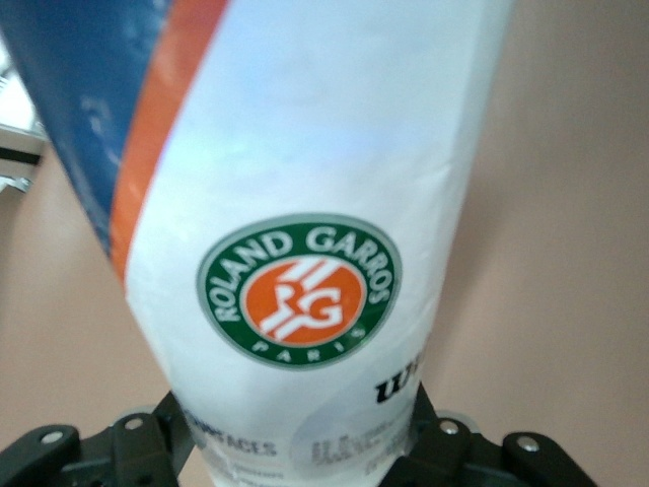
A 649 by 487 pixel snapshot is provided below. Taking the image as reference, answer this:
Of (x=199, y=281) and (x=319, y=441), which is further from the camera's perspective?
(x=319, y=441)

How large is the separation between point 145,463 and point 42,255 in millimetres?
368

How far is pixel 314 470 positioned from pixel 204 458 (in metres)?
0.037

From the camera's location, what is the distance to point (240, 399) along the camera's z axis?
82mm

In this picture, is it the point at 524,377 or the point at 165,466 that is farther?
the point at 524,377

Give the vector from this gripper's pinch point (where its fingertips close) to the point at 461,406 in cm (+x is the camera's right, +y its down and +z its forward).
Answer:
(9.9, 4.3, 9.4)

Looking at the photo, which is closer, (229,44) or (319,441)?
(229,44)

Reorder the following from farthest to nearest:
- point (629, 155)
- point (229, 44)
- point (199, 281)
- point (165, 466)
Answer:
1. point (629, 155)
2. point (165, 466)
3. point (199, 281)
4. point (229, 44)

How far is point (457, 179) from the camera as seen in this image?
0.214 feet

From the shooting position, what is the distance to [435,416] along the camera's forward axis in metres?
0.119

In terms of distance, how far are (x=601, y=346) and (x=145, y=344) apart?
1.108 feet

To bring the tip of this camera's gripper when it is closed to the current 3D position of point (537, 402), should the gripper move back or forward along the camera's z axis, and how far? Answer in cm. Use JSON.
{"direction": "forward", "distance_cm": 8.0}

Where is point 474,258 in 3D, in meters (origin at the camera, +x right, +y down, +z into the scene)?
(0.094, 0.007, 0.253)

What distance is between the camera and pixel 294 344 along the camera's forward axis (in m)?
0.071

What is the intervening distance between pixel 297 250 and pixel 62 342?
402mm

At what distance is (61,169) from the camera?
0.358m

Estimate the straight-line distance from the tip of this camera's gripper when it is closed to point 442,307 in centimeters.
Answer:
13.1

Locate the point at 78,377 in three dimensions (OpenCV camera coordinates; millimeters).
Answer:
(-231, 121, 362)

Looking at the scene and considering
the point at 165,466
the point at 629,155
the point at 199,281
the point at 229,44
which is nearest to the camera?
the point at 229,44

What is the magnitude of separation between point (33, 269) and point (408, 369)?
41.3 cm

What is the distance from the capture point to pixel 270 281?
0.064 metres

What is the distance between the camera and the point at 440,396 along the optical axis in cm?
26.2

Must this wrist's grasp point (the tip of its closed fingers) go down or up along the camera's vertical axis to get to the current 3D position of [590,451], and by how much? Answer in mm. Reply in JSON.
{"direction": "down", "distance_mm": 61}

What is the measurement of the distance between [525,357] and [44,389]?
42.4 cm

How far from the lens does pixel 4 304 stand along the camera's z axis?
388 mm

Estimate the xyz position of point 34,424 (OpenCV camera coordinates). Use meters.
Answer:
(-0.285, 0.172, 0.380)

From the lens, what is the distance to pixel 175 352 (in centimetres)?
8.1
